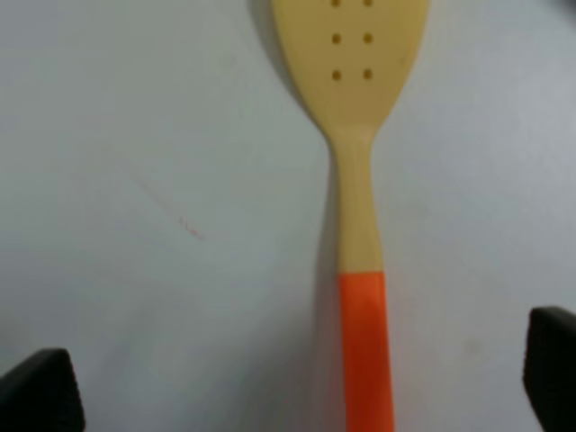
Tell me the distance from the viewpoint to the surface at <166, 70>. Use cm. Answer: Approx. 16.7 cm.
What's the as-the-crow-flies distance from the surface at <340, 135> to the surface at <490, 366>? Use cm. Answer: Approx. 8.6 cm.
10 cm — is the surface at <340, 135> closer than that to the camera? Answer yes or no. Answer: No.
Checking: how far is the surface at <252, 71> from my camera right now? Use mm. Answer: Approx. 168 mm.
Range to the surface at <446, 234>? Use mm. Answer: Approx. 173 mm.
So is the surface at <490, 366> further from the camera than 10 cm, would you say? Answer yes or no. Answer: Yes.
